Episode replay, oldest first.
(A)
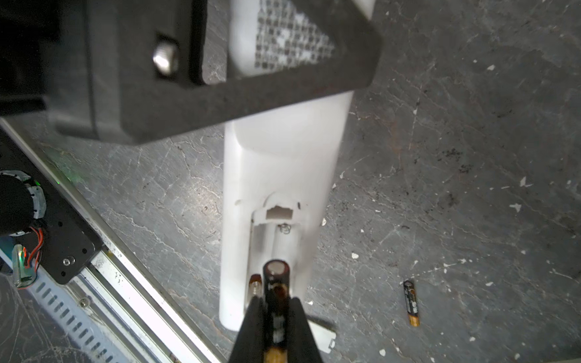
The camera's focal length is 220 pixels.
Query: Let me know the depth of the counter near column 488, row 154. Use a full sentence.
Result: The picture puts the counter near column 488, row 154 at a depth of 9.3in.
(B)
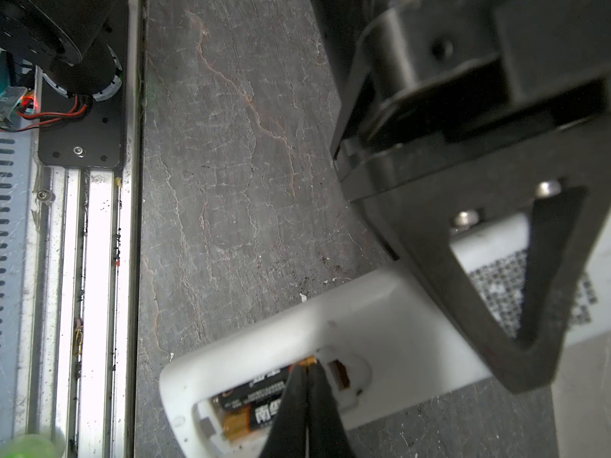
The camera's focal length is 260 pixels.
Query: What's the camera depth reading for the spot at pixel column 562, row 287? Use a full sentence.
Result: The spot at pixel column 562, row 287 sits 3.0in from the camera.
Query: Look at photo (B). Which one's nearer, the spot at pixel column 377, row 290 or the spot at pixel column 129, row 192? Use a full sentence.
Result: When the spot at pixel column 377, row 290 and the spot at pixel column 129, row 192 are compared by distance to the camera, the closer is the spot at pixel column 377, row 290.
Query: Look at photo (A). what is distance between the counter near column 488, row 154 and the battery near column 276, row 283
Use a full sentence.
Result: The vector from the counter near column 488, row 154 to the battery near column 276, row 283 has a length of 10.4in.
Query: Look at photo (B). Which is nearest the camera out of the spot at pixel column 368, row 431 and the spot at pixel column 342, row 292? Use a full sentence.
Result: Weighing the spot at pixel column 368, row 431 against the spot at pixel column 342, row 292 for camera distance, the nearer is the spot at pixel column 342, row 292.
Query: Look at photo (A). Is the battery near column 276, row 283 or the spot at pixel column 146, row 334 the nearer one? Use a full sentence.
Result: Of the two, the battery near column 276, row 283 and the spot at pixel column 146, row 334, the one nearest the camera is the battery near column 276, row 283.
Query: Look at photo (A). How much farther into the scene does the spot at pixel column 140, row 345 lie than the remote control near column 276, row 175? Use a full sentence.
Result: Behind the remote control near column 276, row 175, at a greater camera distance, sits the spot at pixel column 140, row 345, by 6.9in.
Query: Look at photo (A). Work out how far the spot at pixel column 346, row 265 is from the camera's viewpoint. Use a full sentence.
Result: The distance between the lens and the spot at pixel column 346, row 265 is 9.9in.
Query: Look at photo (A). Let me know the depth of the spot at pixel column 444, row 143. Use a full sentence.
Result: Looking through the camera, the spot at pixel column 444, row 143 is about 9.3in away.
